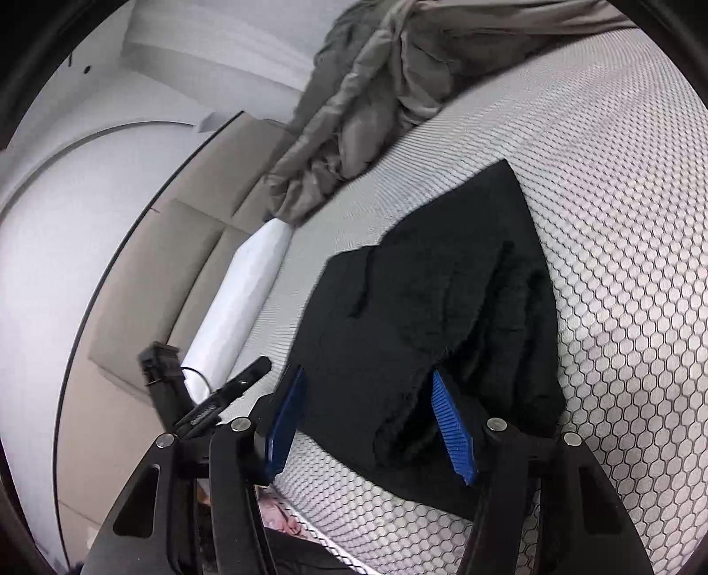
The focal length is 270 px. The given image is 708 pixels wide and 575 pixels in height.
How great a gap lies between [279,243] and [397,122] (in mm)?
600

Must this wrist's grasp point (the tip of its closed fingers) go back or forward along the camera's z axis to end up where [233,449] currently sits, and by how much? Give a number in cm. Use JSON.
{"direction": "back", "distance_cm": 7.0}

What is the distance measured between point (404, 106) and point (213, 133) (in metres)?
1.586

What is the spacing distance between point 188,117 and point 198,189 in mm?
682

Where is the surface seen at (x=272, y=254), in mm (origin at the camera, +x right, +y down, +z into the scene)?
(-314, -150, 925)

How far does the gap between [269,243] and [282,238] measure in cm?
5.1

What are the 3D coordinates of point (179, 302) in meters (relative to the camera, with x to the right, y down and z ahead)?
(-0.914, 0.030, 1.153)

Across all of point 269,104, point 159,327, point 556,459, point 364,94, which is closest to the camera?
point 556,459

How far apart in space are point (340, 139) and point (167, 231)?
1.155 meters

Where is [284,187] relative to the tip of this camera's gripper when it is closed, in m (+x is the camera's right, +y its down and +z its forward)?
(-0.229, -0.362, 0.615)

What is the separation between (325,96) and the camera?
49.6 centimetres

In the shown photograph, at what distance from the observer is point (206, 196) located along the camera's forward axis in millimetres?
1297

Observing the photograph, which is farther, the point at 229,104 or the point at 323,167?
the point at 229,104

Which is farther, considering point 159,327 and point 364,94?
point 159,327

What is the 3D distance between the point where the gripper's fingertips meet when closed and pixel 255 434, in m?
0.069

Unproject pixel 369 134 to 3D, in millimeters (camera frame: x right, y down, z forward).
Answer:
(19, -378, 551)

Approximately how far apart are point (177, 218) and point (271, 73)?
116.2cm

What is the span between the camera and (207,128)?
1450mm

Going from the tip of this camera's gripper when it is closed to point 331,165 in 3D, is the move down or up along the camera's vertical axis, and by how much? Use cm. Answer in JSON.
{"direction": "up", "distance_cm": 37.8}

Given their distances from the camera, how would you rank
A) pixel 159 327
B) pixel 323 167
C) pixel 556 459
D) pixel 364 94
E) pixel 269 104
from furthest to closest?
pixel 269 104 → pixel 159 327 → pixel 323 167 → pixel 364 94 → pixel 556 459

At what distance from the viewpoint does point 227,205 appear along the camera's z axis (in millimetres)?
1351

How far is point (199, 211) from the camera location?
4.156 ft

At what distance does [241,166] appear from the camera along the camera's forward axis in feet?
4.726

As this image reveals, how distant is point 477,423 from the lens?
0.072 metres

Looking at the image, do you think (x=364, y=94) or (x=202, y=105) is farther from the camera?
(x=202, y=105)

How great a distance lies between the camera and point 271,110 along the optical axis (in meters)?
1.580

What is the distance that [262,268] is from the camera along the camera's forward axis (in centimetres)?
89.3
